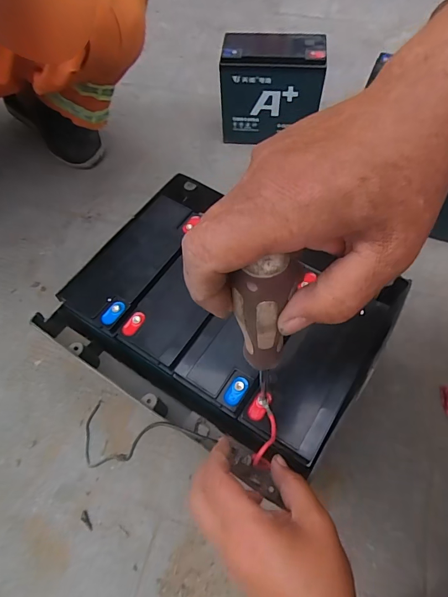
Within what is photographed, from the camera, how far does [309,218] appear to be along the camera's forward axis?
0.14m

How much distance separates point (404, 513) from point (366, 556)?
7.0 cm

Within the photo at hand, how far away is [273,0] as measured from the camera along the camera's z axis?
1127 millimetres

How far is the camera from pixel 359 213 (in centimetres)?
14.6

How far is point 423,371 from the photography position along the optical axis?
549mm

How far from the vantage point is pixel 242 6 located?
113.7cm

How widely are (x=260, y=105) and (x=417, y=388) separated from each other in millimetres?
576

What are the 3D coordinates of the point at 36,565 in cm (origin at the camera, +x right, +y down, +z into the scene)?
(-22.4, 32.0, 44.8)

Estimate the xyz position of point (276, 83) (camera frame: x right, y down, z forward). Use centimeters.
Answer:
(9.5, -39.2, 68.0)

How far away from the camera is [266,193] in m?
0.15

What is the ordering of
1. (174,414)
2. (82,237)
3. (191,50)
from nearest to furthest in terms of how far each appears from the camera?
(174,414) < (82,237) < (191,50)

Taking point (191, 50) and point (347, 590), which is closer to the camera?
point (347, 590)

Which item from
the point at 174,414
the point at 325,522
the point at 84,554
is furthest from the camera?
the point at 84,554

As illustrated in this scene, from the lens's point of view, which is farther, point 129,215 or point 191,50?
point 191,50

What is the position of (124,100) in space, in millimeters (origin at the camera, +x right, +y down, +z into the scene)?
(-231, -462, 871)

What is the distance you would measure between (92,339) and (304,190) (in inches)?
14.68

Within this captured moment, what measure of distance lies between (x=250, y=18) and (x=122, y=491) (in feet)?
4.20

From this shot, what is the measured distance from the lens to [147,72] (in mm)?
957

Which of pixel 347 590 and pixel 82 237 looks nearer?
pixel 347 590

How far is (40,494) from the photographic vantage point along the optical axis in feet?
1.58

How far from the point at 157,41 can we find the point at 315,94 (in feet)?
1.95

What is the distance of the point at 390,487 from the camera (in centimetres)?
48.4

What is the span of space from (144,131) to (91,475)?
0.71 m
